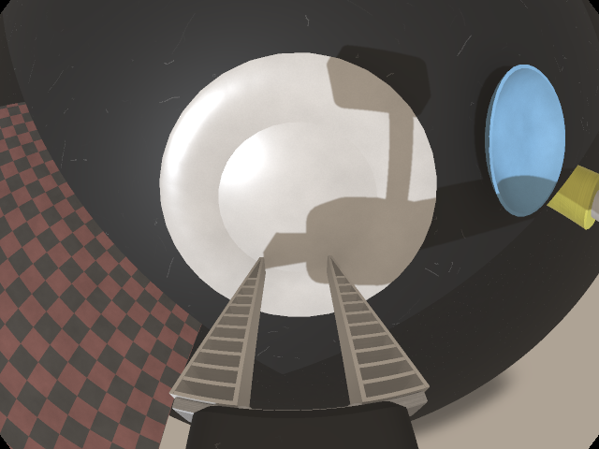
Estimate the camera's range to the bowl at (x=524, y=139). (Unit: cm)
about 11.9 centimetres
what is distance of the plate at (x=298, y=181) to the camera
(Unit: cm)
about 14.2 centimetres
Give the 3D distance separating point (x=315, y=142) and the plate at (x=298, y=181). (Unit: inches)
about 1.1 inches
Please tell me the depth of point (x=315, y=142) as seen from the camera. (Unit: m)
about 0.132 metres
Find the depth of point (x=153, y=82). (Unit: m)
about 0.113 metres
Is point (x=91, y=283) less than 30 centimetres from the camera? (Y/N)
N
